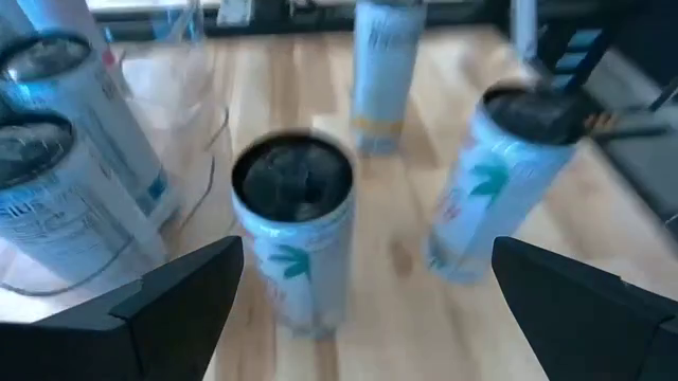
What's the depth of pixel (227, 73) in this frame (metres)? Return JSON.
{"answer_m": 0.469}

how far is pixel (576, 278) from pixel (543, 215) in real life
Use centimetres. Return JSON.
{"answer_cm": 28.9}

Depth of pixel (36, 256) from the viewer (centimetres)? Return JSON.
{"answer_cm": 16.1}

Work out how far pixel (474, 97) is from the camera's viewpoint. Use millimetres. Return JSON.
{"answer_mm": 442}

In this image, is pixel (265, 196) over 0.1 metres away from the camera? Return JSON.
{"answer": true}

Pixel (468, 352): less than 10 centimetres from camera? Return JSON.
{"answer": false}

